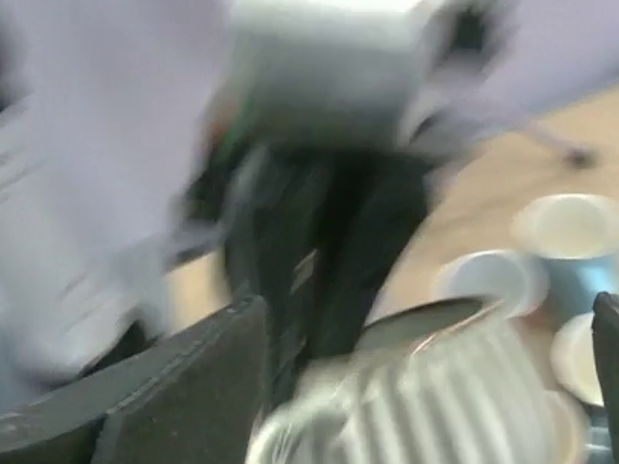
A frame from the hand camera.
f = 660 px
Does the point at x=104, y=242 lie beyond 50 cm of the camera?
yes
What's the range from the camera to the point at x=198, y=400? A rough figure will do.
roughly 11 cm
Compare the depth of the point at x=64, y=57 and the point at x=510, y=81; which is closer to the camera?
the point at x=64, y=57
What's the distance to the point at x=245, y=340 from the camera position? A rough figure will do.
roughly 13 cm
